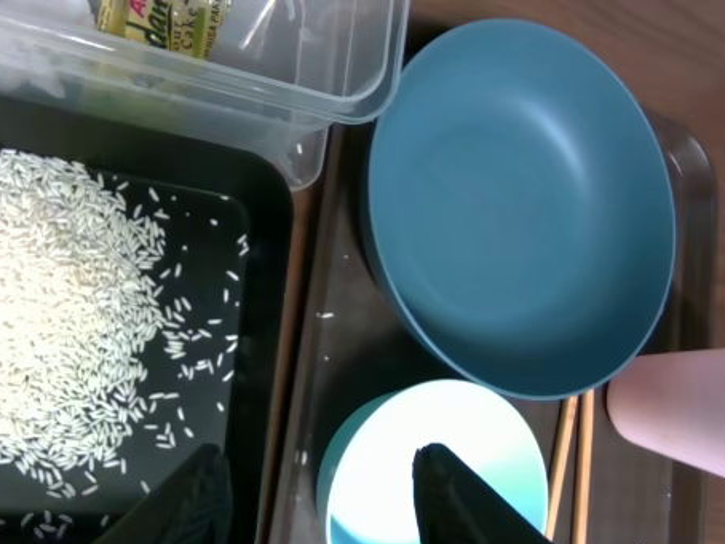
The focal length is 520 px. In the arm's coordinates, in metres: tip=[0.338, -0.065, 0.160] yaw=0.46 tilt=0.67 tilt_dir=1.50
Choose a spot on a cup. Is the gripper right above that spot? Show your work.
Cup: at (717, 407)
Where the gripper would land: (188, 392)
Gap right in the image ≈ 0.255 m
Gap up in the image ≈ -0.008 m
Image right, in the arm's axes = (cos(yaw), sin(yaw)) = (cos(0.46), sin(0.46)) = (0.896, 0.444)
Image up, in the arm's axes = (-sin(yaw), cos(yaw)) = (-0.444, 0.896)
Move = gap right * image right + gap up * image up = 0.255 * (0.896, 0.444) + (-0.008) * (-0.444, 0.896) = (0.232, 0.106) m
Goal = tip + move = (0.338, -0.065) + (0.232, 0.106) = (0.570, 0.041) m
Length of the move = sqrt(0.232^2 + 0.106^2) = 0.255 m
Lined up (within 0.02 m)? 0.255 >= 0.02, so no
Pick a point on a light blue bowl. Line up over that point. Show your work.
Light blue bowl: at (447, 412)
Where the gripper would land: (188, 392)
Gap right in the image ≈ 0.132 m
Gap up in the image ≈ -0.012 m
Image right, in the arm's axes = (cos(yaw), sin(yaw)) = (cos(0.46), sin(0.46)) = (0.896, 0.444)
Image up, in the arm's axes = (-sin(yaw), cos(yaw)) = (-0.444, 0.896)
Move = gap right * image right + gap up * image up = 0.132 * (0.896, 0.444) + (-0.012) * (-0.444, 0.896) = (0.124, 0.048) m
Goal = tip + move = (0.338, -0.065) + (0.124, 0.048) = (0.462, -0.017) m
Length of the move = sqrt(0.124^2 + 0.048^2) = 0.133 m
Lined up before the move (within 0.02 m)? 0.133 >= 0.02, so no
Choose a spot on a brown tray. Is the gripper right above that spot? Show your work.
Brown tray: at (363, 359)
Where the gripper would land: (188, 392)
Gap right in the image ≈ 0.093 m
Gap up in the image ≈ 0.016 m
Image right, in the arm's axes = (cos(yaw), sin(yaw)) = (cos(0.46), sin(0.46)) = (0.896, 0.444)
Image up, in the arm's axes = (-sin(yaw), cos(yaw)) = (-0.444, 0.896)
Move = gap right * image right + gap up * image up = 0.093 * (0.896, 0.444) + 0.016 * (-0.444, 0.896) = (0.076, 0.056) m
Goal = tip + move = (0.338, -0.065) + (0.076, 0.056) = (0.414, -0.009) m
Length of the move = sqrt(0.076^2 + 0.056^2) = 0.094 m
Lined up (within 0.02 m)? 0.094 >= 0.02, so no
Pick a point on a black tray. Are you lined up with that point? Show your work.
Black tray: at (227, 189)
Where the gripper would land: (188, 392)
Gap right in the image ≈ 0.015 m
Gap up in the image ≈ 0.100 m
Image right, in the arm's axes = (cos(yaw), sin(yaw)) = (cos(0.46), sin(0.46)) = (0.896, 0.444)
Image up, in the arm's axes = (-sin(yaw), cos(yaw)) = (-0.444, 0.896)
Move = gap right * image right + gap up * image up = 0.015 * (0.896, 0.444) + 0.100 * (-0.444, 0.896) = (-0.031, 0.096) m
Goal = tip + move = (0.338, -0.065) + (-0.031, 0.096) = (0.307, 0.031) m
Length of the move = sqrt((-0.031)^2 + 0.096^2) = 0.101 m
Lined up (within 0.02 m)? 0.101 >= 0.02, so no
